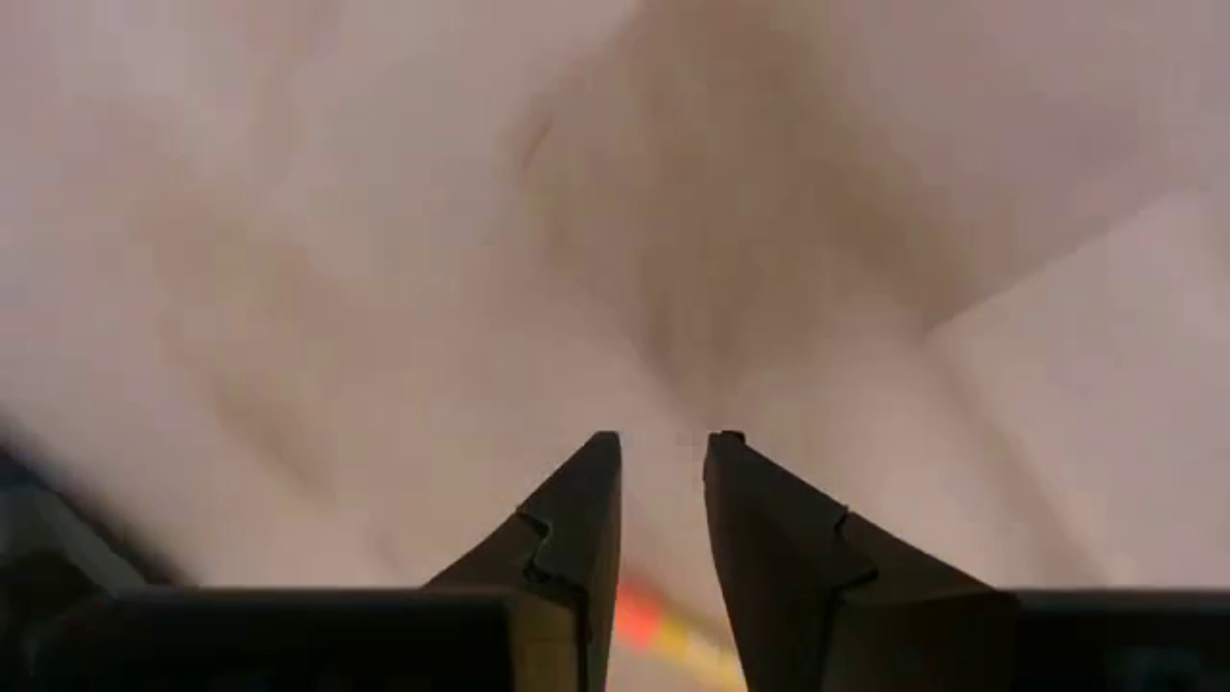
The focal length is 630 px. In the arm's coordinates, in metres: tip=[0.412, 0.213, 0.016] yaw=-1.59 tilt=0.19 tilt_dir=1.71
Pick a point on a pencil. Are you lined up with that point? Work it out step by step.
Pencil: at (650, 621)
Going straight down, the gripper lands at: (680, 399)
Gap right in the picture: about -0.004 m
Gap up in the picture: about -0.063 m
Picture right, in the arm's axes = (cos(yaw), sin(yaw)) = (cos(-1.59), sin(-1.59)) = (-0.019, -1.000)
Picture up, in the arm's axes = (-sin(yaw), cos(yaw)) = (1.000, -0.019)
Move = gap right * picture right + gap up * picture up = -0.004 * (-0.019, -1.000) + (-0.063) * (1.000, -0.019) = (-0.063, 0.005) m
New position = tip + move = (0.412, 0.213) + (-0.063, 0.005) = (0.349, 0.218) m
Length of the move = sqrt((-0.063)^2 + 0.005^2) = 0.063 m
Lined up (within 0.02 m)? 0.063 >= 0.02, so no
